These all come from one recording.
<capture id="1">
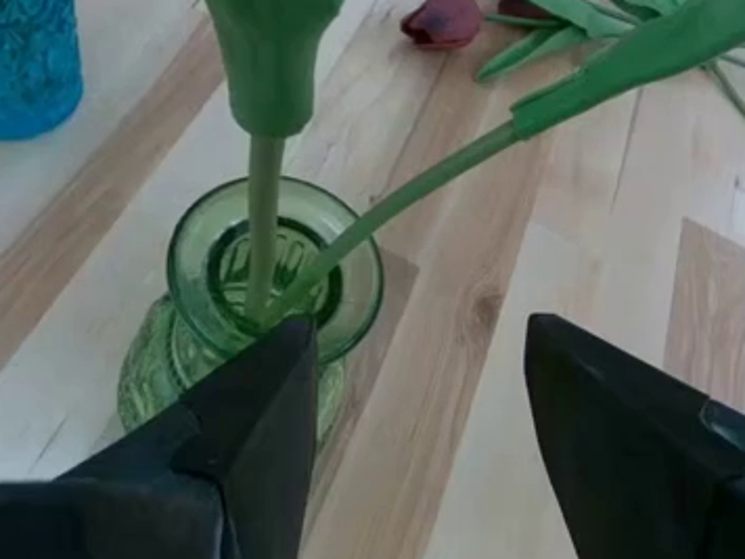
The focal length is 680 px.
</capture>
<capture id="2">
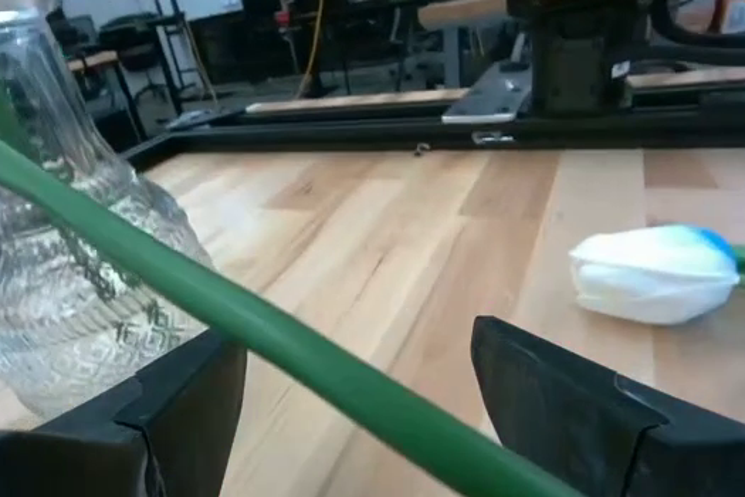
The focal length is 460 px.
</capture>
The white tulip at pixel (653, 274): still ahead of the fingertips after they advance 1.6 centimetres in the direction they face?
yes

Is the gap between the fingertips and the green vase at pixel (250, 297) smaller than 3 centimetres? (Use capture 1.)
no

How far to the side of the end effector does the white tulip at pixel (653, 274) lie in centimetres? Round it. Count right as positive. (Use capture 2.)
+10

